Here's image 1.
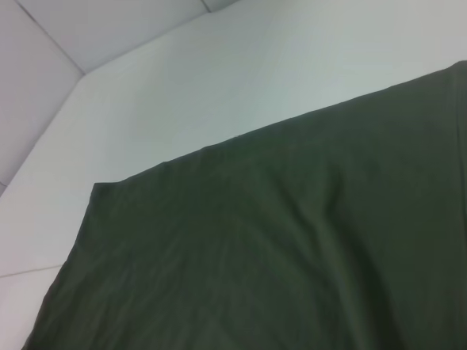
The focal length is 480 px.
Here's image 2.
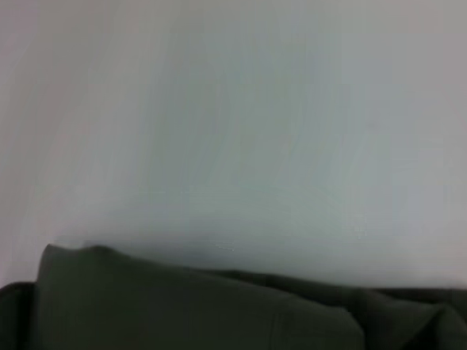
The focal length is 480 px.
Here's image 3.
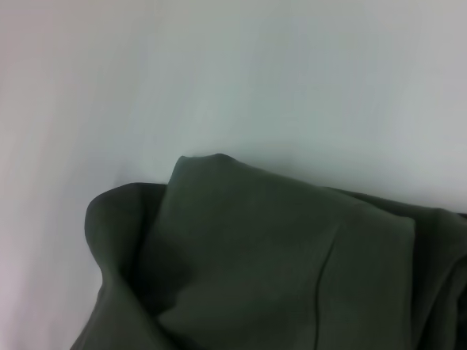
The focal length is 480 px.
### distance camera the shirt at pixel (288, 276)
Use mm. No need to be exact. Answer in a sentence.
From where the picture was taken, the shirt at pixel (288, 276) is about 238 mm away.

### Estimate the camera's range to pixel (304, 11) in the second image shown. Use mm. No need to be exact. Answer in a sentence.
Along the camera's viewing axis, pixel (304, 11) in the second image shown is 308 mm out.

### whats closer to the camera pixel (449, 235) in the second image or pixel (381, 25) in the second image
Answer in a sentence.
Comparing pixel (449, 235) in the second image and pixel (381, 25) in the second image, the smaller distance from the camera belongs to pixel (449, 235) in the second image.

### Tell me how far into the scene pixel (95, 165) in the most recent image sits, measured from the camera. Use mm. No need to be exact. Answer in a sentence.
The distance between the camera and pixel (95, 165) in the most recent image comes out to 425 mm.

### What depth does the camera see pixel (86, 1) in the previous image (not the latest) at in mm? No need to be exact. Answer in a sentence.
Looking through the camera, pixel (86, 1) in the previous image (not the latest) is about 402 mm away.

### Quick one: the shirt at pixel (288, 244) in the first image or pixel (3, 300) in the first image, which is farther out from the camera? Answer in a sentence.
Of pixel (3, 300) in the first image and the shirt at pixel (288, 244) in the first image, the one farther from the camera is pixel (3, 300) in the first image.

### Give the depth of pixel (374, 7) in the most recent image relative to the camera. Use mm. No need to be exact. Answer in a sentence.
Pixel (374, 7) in the most recent image is at a depth of 336 mm.

